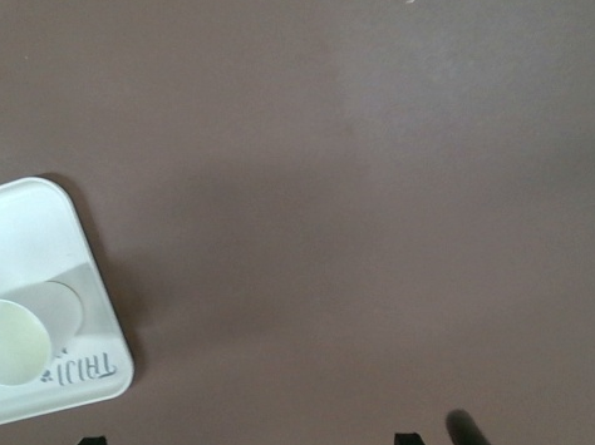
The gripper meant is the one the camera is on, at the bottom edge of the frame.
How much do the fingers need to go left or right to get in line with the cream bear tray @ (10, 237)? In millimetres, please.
Left: 237 millimetres.
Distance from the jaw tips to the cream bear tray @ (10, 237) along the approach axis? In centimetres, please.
~29.2 centimetres.
